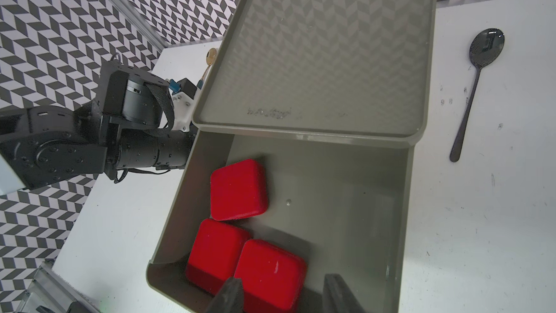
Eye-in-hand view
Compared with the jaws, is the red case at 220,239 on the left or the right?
Left.
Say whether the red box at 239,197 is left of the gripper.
Yes.
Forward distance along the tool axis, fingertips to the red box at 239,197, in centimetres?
11.1 cm.
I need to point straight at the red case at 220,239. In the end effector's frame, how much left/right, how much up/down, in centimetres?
Left 5.2 cm; down 6.4 cm.
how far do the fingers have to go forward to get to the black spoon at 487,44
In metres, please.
0.294 m.
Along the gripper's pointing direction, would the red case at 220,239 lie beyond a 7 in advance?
No.
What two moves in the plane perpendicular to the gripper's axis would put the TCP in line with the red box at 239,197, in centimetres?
Left 3.5 cm; down 3.5 cm.
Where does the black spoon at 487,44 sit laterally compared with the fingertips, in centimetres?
Right 31.5 cm.
